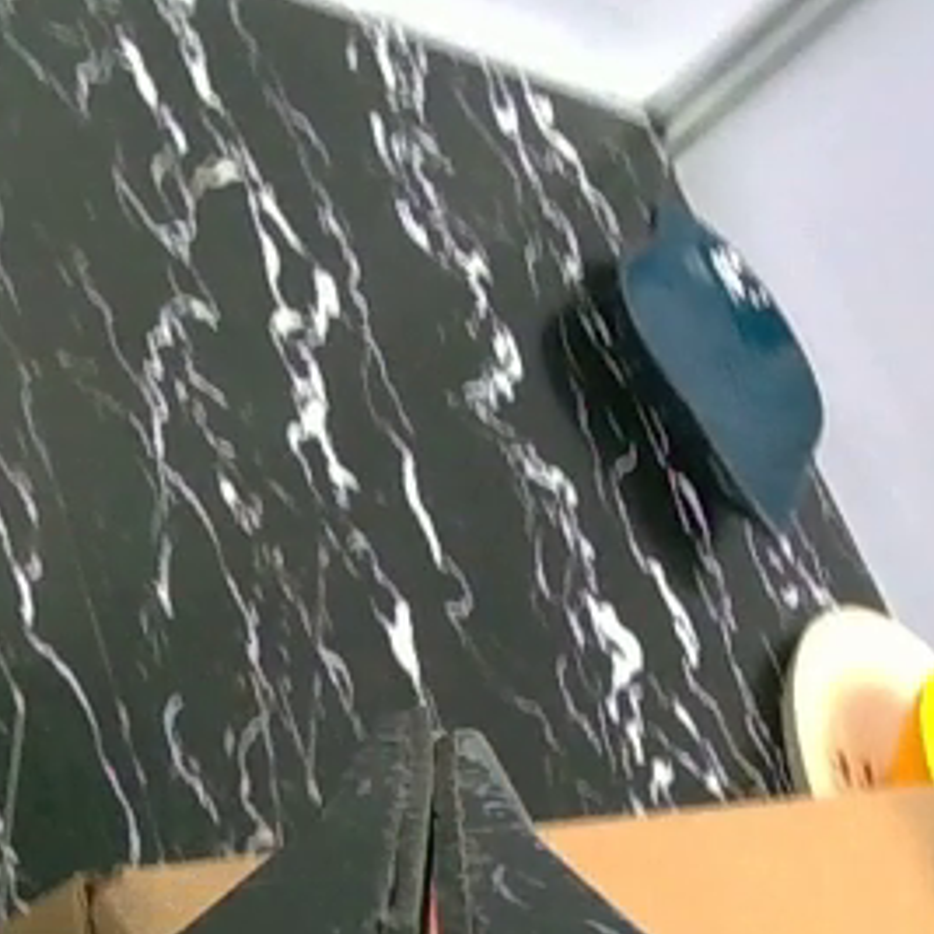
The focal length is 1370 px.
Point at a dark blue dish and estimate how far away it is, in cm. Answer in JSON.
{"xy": [711, 334], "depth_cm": 75.5}
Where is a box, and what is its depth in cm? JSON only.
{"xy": [788, 893], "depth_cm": 26.7}
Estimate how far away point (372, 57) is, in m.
0.691
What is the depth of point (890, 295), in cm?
84.8
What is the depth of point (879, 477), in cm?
85.9
